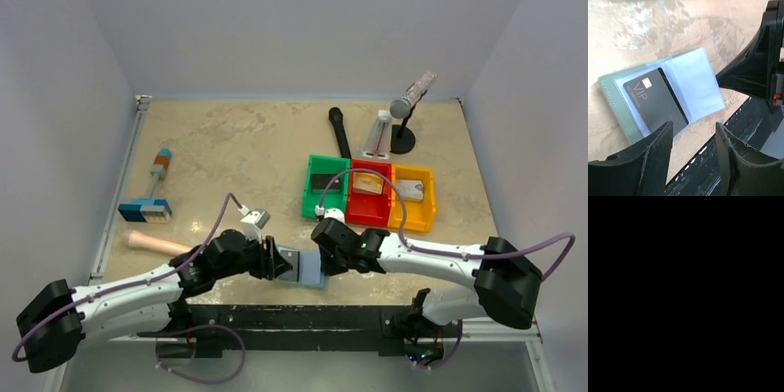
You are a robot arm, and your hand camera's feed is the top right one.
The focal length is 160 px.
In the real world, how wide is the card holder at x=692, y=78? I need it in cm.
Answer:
13.4 cm
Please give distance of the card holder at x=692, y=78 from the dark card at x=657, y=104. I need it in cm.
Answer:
6.0 cm
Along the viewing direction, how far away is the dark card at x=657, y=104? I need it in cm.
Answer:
19.5 cm
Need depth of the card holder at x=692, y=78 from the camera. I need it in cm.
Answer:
22.0 cm
